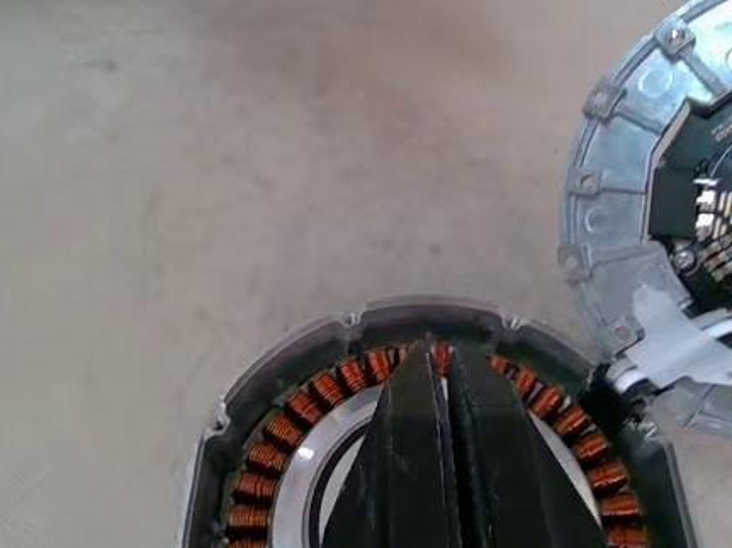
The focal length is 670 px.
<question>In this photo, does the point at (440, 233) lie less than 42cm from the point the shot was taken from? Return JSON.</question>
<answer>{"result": true}</answer>
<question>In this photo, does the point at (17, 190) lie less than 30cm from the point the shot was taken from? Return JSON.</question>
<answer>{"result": true}</answer>
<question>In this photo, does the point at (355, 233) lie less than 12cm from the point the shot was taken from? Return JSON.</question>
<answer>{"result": false}</answer>
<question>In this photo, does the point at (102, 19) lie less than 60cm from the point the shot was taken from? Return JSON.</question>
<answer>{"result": true}</answer>
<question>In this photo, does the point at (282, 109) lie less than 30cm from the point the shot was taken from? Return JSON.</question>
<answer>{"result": true}</answer>
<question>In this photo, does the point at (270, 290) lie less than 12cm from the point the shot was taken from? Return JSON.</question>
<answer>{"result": false}</answer>
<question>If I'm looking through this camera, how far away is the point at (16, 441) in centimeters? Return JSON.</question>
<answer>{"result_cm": 14.3}</answer>
